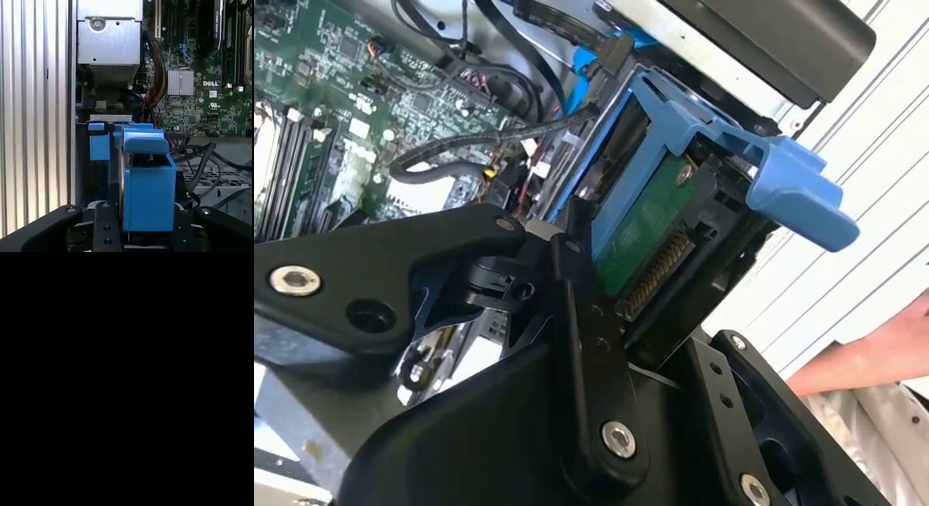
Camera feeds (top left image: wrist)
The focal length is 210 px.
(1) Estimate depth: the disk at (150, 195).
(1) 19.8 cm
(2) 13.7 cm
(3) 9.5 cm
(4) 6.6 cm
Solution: 3
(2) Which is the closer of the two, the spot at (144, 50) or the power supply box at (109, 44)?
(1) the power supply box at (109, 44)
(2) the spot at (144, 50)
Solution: 1
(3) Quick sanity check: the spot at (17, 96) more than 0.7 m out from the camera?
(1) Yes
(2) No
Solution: 2
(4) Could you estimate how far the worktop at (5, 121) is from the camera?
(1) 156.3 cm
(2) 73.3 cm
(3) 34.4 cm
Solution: 3
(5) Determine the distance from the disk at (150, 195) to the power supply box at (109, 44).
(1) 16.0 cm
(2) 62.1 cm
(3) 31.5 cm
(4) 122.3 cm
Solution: 1
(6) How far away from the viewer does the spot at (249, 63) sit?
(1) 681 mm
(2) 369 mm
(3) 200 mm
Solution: 2
